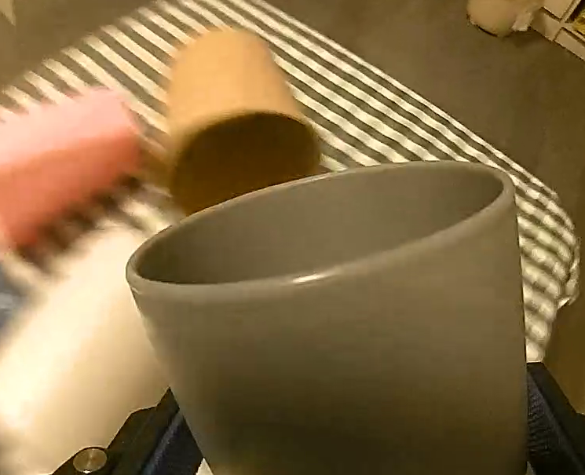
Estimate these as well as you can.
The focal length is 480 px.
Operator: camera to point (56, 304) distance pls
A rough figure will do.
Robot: Approximately 0.17 metres.
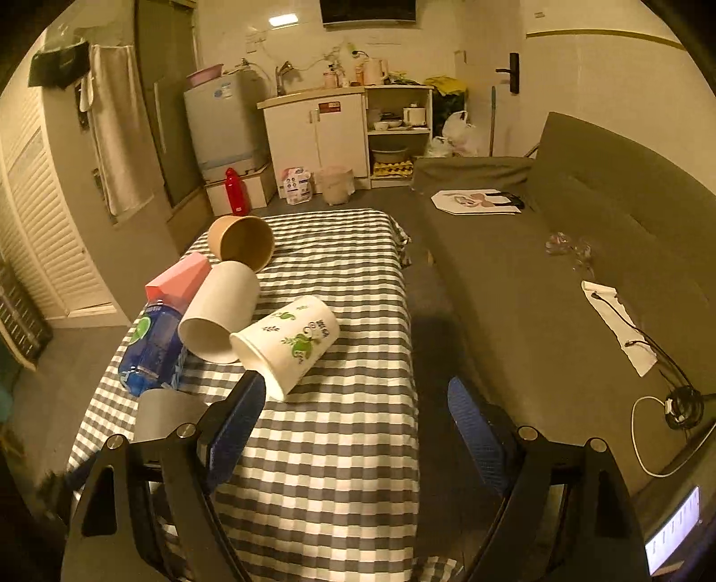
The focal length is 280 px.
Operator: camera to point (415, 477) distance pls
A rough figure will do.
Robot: Approximately 0.18 metres.
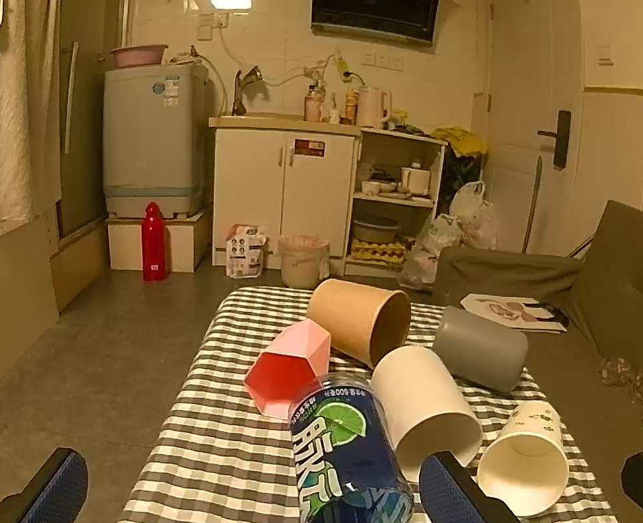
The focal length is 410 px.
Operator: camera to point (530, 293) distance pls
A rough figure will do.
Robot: Approximately 1.28 metres.
